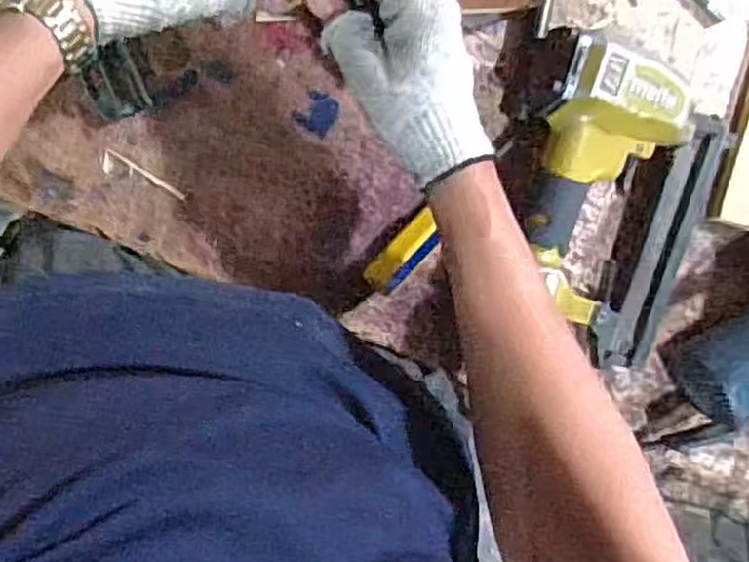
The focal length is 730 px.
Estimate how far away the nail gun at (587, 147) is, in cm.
49.9
